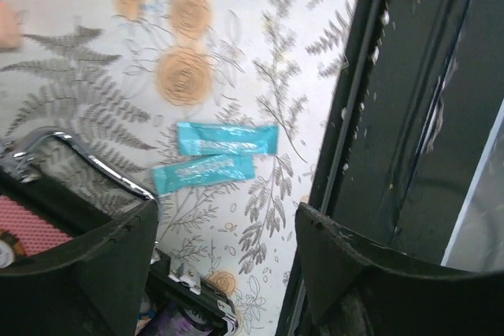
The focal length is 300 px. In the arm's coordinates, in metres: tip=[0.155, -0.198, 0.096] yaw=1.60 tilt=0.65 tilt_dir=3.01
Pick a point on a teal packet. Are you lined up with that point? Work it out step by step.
Teal packet: pixel (206, 139)
Spot straight below the gripper: (213, 171)
Error right in the image: about -0.004 m
Error up in the image: about 0.024 m
Image right, in the arm's axes = (cos(yaw), sin(yaw)) = (cos(1.60), sin(1.60)) = (-0.029, 1.000)
Image up, in the arm's axes = (-sin(yaw), cos(yaw)) = (-1.000, -0.029)
Move = error right * image right + error up * image up = -0.004 * (-0.029, 1.000) + 0.024 * (-1.000, -0.029) = (-0.024, -0.005) m
New position = tip + move = (0.155, -0.198) + (-0.024, -0.005) = (0.131, -0.203) m
Length of the move = sqrt((-0.024)^2 + (-0.005)^2) = 0.025 m
Lined up (within 0.02 m)? 0.025 >= 0.02, so no
